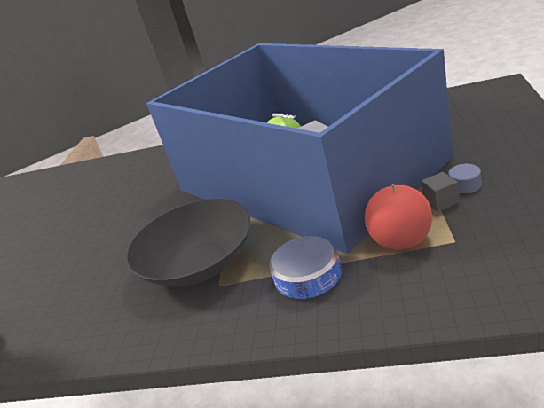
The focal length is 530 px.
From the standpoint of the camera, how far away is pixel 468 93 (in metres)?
0.976

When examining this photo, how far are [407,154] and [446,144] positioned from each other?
10.2cm

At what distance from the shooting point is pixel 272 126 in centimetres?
64.8

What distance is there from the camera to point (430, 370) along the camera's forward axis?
1.397 metres

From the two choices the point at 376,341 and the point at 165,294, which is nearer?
the point at 376,341

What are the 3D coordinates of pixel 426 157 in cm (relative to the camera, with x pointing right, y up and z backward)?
(22.0, 6.6, -75.4)

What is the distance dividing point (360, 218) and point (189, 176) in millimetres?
333

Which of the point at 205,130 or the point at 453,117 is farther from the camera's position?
the point at 453,117

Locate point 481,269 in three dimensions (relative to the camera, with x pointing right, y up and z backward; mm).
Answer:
(236, -74, -598)

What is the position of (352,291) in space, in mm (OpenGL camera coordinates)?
(95, -102, -620)

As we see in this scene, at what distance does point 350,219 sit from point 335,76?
1.036 feet

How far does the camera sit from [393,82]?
26.29 inches

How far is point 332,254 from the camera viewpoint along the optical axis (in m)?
0.630

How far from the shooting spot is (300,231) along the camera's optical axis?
72.9cm

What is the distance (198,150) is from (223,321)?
0.960ft

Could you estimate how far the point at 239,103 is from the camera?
975 millimetres

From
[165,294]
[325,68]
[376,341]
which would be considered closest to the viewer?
[376,341]

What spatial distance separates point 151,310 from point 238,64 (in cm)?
48.3

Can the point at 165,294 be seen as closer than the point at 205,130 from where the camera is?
Yes

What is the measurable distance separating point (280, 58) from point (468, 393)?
3.095 ft

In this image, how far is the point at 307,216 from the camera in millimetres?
697

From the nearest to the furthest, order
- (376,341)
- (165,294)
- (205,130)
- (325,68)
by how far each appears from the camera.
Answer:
(376,341)
(165,294)
(205,130)
(325,68)

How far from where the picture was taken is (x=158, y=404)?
60.41 inches
